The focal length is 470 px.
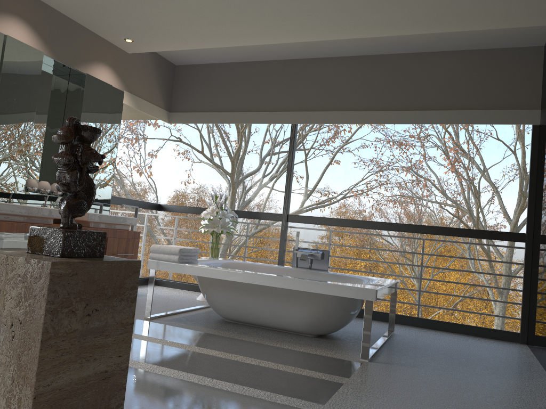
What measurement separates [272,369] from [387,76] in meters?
3.73

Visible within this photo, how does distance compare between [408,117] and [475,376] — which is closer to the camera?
[475,376]

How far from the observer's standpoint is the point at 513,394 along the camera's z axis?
2855 mm

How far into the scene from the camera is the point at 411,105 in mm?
5239

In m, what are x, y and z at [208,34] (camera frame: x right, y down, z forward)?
(-0.66, -1.69, 4.84)

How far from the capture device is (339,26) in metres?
4.35

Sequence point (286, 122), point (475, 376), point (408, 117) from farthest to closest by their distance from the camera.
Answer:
point (286, 122) → point (408, 117) → point (475, 376)

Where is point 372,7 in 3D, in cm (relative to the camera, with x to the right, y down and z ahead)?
(83, -161, 394)

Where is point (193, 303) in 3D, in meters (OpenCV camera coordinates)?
(-0.85, 1.12, 5.10)

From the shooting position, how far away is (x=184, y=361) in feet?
9.34

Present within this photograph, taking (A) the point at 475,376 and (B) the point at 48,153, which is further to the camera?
(B) the point at 48,153

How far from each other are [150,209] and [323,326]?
3.22m

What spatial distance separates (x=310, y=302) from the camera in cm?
374

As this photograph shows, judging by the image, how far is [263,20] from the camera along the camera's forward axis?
4389 millimetres

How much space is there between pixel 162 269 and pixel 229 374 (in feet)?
4.99

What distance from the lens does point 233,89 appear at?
6.10 metres

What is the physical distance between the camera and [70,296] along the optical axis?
1.14 metres

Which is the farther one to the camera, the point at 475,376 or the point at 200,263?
the point at 200,263

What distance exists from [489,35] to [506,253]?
14.3m

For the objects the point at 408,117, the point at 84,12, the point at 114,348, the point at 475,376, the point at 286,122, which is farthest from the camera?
the point at 286,122

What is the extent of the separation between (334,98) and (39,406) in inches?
196

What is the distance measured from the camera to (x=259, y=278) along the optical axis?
366 centimetres

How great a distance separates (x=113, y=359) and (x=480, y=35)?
15.5ft
